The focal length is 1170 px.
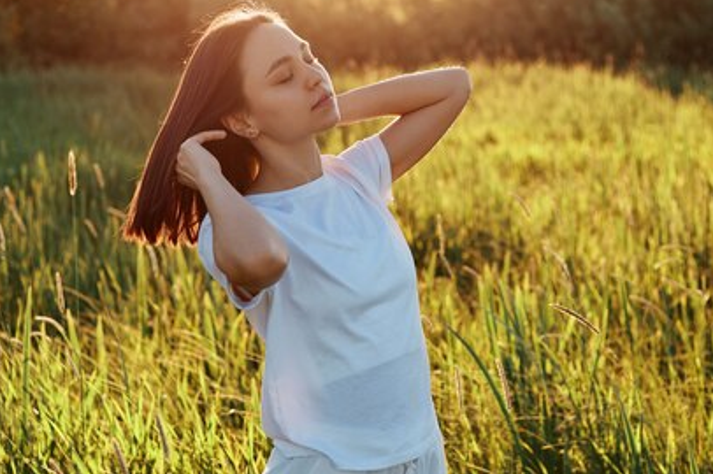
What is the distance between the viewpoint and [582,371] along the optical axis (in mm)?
3368

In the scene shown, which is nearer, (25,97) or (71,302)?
(71,302)

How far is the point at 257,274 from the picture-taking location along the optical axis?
6.27ft

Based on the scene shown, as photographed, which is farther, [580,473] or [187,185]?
[580,473]

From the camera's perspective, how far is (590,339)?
12.3ft

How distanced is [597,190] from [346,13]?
55.2 ft

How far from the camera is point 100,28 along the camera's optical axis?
2209 centimetres

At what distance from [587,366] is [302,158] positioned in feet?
4.94

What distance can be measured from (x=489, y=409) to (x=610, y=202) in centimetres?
322

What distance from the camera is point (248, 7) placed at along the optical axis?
2.37 metres

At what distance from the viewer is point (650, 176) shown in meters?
7.00

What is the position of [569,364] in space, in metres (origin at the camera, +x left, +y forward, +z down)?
(-0.61, 3.33, 0.36)

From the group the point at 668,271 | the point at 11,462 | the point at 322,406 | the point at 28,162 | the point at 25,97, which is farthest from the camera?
the point at 25,97

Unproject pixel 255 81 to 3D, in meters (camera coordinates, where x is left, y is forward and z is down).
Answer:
(0.18, 2.13, -0.28)

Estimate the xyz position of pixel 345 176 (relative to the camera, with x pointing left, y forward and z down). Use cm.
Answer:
(2, 225, -12)

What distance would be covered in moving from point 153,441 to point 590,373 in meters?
1.16

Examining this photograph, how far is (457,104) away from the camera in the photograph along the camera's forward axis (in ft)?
8.19

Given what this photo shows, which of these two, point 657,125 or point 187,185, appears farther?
point 657,125

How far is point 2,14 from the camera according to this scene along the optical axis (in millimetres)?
20235

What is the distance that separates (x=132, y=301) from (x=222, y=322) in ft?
1.97

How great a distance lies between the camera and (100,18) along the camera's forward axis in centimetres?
2210

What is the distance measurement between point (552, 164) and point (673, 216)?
3.40 metres

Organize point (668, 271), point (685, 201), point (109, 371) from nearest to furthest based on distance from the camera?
point (109, 371), point (668, 271), point (685, 201)
